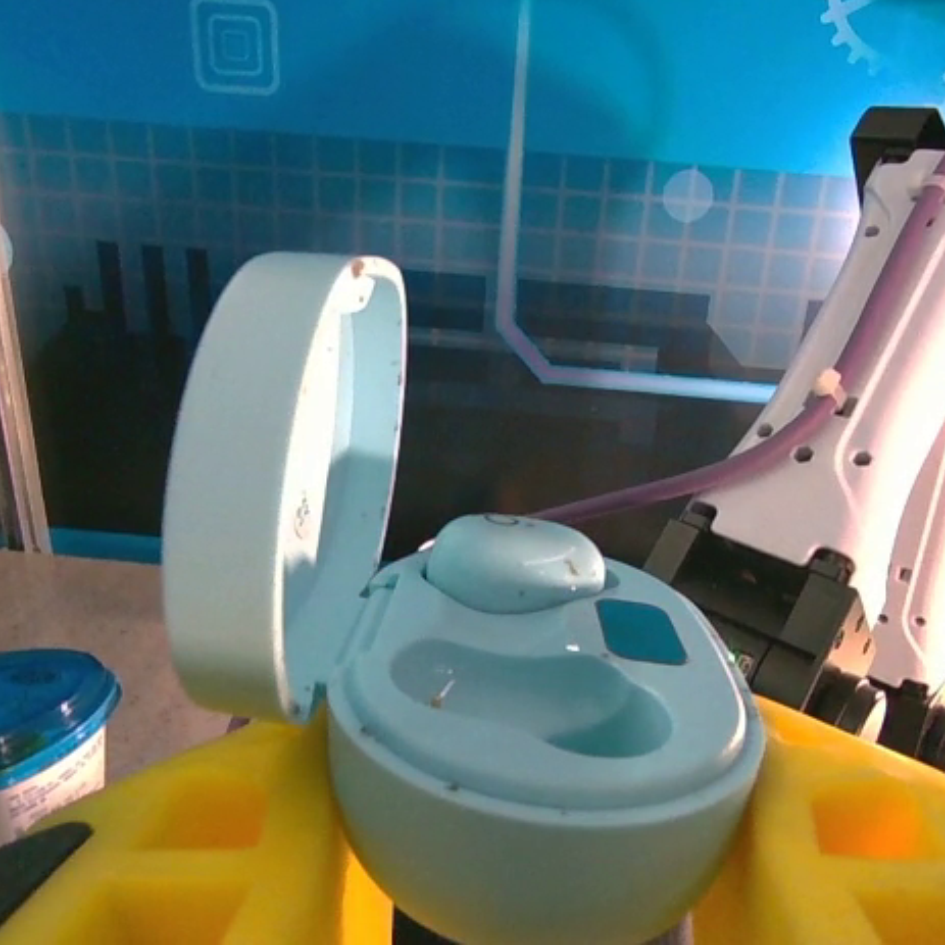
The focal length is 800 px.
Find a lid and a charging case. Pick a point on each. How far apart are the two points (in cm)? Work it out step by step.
Lid: pixel (292, 405), depth ≈ 6.3 cm
Charging case: pixel (519, 694), depth ≈ 7.5 cm
Difference across the image ≈ 3.2 cm
Depth difference = 7.5 − 6.3 = 1.2 cm
Total distance = √(difference across the image² + depth difference²) = √(3.2² + 1.2²) = 3.4 cm
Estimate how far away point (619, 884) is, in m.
0.061
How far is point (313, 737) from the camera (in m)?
0.076
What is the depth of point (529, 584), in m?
0.086
